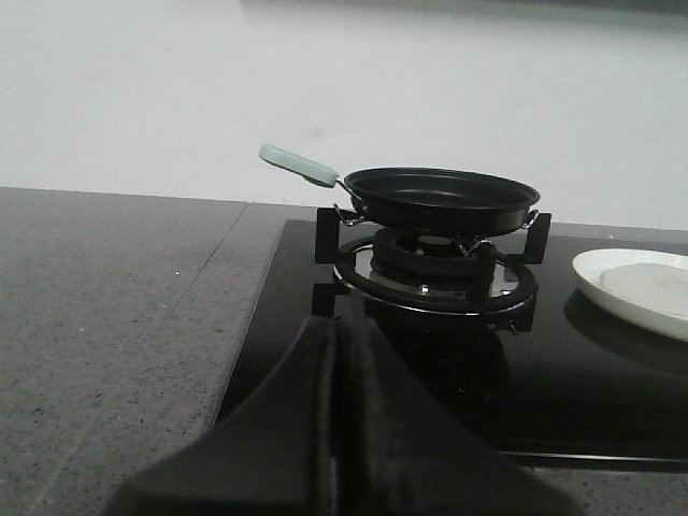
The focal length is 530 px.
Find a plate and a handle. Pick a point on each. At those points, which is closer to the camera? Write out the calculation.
Plate: pixel (591, 263), depth ≈ 48.5 cm
Handle: pixel (312, 171), depth ≈ 37.7 cm
Depths: 37.7 < 48.5
Closer: handle
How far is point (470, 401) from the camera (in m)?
0.297
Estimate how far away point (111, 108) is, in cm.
70.0
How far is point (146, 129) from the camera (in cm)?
70.9
